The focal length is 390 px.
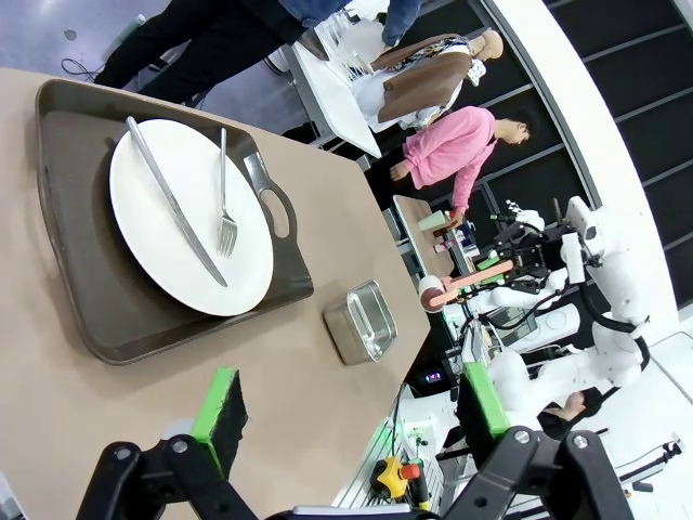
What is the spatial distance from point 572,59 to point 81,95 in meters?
4.408

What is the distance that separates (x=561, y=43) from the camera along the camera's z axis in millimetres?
3245

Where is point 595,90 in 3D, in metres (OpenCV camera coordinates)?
(2.573, -1.805, 3.196)

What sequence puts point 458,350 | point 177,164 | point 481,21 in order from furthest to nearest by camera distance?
point 481,21 → point 458,350 → point 177,164

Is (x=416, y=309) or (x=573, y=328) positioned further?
(x=573, y=328)

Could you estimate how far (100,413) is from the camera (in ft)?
0.846

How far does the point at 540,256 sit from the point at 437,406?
62.7 cm

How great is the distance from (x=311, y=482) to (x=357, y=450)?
143 mm

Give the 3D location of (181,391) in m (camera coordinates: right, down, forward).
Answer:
(-0.158, 0.121, 0.344)

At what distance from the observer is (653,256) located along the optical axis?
3.146 m

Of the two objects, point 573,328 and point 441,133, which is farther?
point 573,328

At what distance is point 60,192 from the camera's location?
29.0 centimetres

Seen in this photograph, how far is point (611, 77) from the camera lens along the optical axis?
3.081 meters

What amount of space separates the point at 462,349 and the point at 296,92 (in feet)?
9.675

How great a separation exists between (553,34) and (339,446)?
14.590 ft

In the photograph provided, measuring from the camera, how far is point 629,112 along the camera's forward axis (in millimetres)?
3065

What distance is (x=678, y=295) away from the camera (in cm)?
307.8

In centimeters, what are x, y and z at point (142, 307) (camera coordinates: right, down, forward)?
(-19.1, 3.9, 33.7)

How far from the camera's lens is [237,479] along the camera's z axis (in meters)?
0.352

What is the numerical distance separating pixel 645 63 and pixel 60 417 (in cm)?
483.9

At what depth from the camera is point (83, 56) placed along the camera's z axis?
1.329 metres

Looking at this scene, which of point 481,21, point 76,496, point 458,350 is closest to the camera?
point 76,496

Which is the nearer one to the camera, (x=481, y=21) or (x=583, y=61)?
(x=583, y=61)
